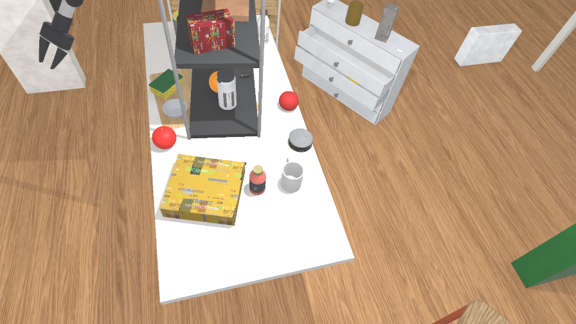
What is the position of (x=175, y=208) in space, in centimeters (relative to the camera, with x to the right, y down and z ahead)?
(-32.0, 13.3, 104.9)

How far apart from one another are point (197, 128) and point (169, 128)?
0.336ft

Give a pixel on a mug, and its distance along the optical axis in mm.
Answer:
(292, 173), 1197 mm

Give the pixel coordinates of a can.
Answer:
(300, 140)

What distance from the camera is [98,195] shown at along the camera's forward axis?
1979 mm

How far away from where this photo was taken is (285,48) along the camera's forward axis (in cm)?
283.3

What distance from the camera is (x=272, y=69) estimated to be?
1504mm

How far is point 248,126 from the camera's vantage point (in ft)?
4.250

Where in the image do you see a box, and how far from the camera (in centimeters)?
(204, 189), 109.2 centimeters

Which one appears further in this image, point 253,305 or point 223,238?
point 253,305

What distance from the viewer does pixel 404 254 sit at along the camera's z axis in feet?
6.347

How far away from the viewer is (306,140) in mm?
1258

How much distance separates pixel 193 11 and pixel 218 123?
36.6 cm

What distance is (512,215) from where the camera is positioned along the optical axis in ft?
6.990

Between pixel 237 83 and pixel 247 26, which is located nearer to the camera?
pixel 247 26

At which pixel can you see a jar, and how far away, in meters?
(226, 89), 1.241 meters

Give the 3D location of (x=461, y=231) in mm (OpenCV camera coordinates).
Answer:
(967, 384, 2043)

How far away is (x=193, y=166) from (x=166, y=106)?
30.7 centimetres

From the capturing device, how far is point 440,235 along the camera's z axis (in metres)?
2.016

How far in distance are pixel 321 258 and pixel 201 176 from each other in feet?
1.419

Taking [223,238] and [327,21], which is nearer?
[223,238]
